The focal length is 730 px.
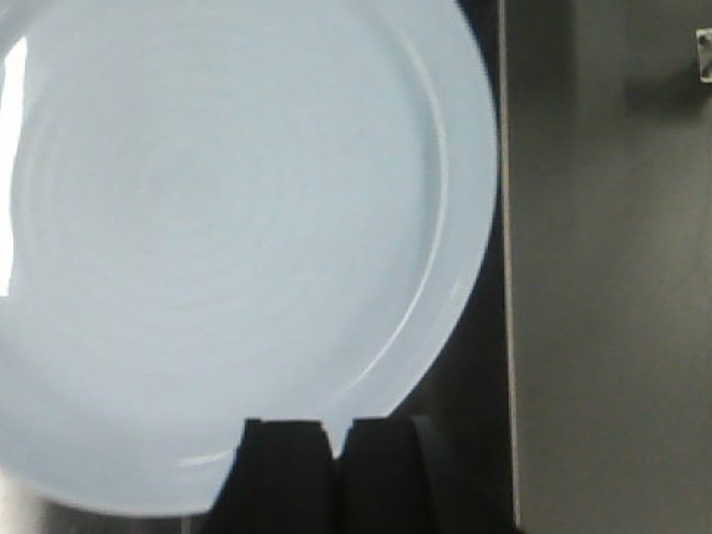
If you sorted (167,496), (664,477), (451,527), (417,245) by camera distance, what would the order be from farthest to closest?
(664,477), (417,245), (167,496), (451,527)

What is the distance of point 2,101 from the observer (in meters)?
0.23

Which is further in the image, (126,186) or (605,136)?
(605,136)

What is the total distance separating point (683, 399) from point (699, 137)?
35.8cm

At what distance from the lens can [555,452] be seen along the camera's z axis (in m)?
0.97

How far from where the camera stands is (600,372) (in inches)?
38.73

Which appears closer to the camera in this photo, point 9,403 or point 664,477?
point 9,403

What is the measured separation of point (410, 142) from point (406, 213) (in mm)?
23

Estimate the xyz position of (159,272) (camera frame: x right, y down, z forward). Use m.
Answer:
(-0.061, 0.002, 0.224)

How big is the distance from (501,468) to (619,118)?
0.92 metres

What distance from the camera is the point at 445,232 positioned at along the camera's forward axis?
0.22 m

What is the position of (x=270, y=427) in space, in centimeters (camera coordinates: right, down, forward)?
(-1.2, 2.3, 10.4)

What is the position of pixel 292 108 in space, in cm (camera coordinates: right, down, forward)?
(-2.0, -5.0, 23.1)

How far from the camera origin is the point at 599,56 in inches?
40.38

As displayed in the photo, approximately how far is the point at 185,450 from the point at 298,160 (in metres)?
0.09

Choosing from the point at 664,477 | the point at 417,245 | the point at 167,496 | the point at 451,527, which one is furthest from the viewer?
the point at 664,477

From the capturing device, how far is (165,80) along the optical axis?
0.23 meters

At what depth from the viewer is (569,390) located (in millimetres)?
992

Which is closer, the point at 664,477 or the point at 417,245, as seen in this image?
the point at 417,245

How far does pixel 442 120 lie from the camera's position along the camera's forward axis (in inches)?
8.77

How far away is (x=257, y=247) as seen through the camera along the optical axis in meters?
0.23

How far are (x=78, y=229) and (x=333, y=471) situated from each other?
6.34 inches

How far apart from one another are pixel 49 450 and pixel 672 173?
963 mm
